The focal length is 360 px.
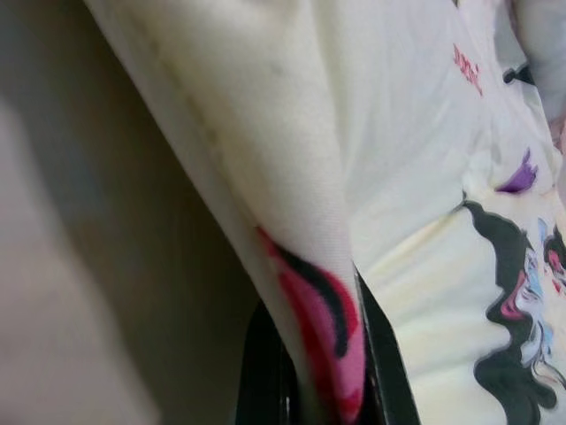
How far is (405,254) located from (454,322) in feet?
0.114

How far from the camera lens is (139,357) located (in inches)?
3.07

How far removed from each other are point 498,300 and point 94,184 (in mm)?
168

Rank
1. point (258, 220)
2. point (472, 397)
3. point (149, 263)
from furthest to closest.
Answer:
point (472, 397) → point (149, 263) → point (258, 220)

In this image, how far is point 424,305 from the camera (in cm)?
12.9

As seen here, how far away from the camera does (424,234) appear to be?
5.53 inches

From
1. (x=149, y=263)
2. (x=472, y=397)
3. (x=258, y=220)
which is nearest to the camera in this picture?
(x=258, y=220)

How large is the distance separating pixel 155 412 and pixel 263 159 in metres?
0.060

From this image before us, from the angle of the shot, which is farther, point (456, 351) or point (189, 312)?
point (456, 351)

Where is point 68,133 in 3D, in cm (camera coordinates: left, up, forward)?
(4.6, 1.7, 7.6)

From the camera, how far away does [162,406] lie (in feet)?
0.254

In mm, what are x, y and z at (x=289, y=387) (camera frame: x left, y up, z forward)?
(-1, -31, 63)

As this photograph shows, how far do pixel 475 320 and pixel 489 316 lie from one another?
0.013 metres

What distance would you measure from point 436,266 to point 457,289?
15 mm

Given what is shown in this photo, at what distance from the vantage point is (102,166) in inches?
3.03

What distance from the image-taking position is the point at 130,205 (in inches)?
3.12

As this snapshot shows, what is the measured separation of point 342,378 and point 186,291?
0.133 ft

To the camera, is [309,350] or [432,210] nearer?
[309,350]

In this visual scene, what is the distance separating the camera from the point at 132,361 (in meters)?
0.077

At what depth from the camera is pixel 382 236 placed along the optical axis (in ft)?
0.401

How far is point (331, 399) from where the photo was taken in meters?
0.063

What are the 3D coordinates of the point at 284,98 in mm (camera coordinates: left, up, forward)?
(0, 19, 61)

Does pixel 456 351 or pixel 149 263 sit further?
pixel 456 351
